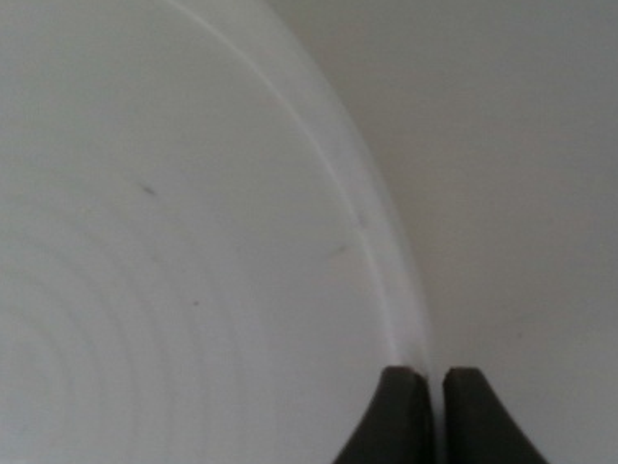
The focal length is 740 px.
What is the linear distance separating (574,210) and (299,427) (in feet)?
0.228

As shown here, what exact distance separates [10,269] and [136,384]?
0.032 m

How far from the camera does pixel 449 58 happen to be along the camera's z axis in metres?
0.146

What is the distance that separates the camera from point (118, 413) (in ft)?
0.507

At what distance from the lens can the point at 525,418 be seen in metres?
0.148

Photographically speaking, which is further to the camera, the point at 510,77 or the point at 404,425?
the point at 510,77

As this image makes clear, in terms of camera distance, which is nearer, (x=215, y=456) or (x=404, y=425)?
(x=404, y=425)

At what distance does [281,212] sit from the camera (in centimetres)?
14.0

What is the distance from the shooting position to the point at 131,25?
5.48 inches

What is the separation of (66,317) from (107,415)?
0.022 meters

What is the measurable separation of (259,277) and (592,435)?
7.3 centimetres

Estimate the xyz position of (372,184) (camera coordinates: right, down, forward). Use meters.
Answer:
(0.012, -0.009, 0.143)

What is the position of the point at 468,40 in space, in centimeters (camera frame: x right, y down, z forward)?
(3.2, -3.8, 14.5)

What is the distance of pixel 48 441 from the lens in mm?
157

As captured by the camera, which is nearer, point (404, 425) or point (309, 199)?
point (404, 425)

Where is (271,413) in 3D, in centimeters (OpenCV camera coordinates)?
(-0.7, 3.6, 15.0)

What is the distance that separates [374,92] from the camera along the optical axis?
0.151m

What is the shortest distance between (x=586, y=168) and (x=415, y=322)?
0.045 metres

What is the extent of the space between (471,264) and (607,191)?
3.0cm

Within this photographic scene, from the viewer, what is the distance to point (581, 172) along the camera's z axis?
0.140 meters

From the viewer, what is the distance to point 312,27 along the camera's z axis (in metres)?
0.154
